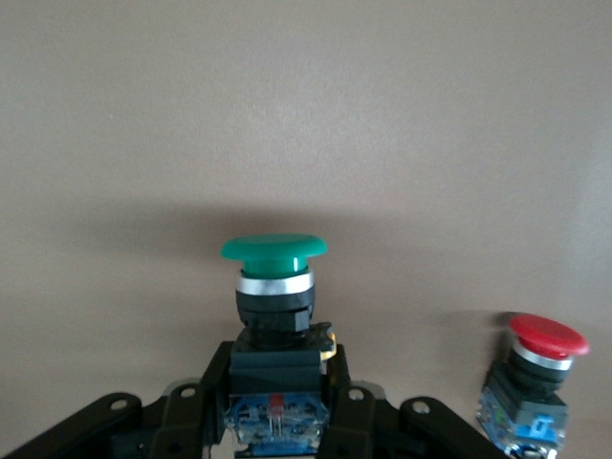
<question>Let me know the depth of the green-capped button at (274, 251). Measure in centimetres.</question>
<answer>12.4 cm</answer>
<question>The spot at (413, 137) and the green-capped button at (274, 251): distance? Measure in centimetres.</question>
<answer>12.8 cm</answer>
<question>I want the one farther from the camera, the spot at (471, 413) or the red-capped button at (535, 382).</question>
<answer>The spot at (471, 413)</answer>
<question>Estimate the distance between the camera and the spot at (413, 137). Measure in centimetres.</question>
<answer>21.2 cm</answer>
<question>From this vantage point, how far off is the spot at (422, 191)? Measure in centimetres.</question>
<answer>21.7 cm</answer>
<question>I'd like the distance from the camera to the spot at (55, 54). Measure in centimetres.</question>
<answer>19.8 cm</answer>
<question>what's the real distance the spot at (422, 191) to the red-capped button at (535, 382)
Measure in centimetres.</question>
<answer>12.4 cm</answer>
<question>Estimate the camera's range to the spot at (512, 143). Measure in centimetres.</question>
<answer>21.4 cm</answer>
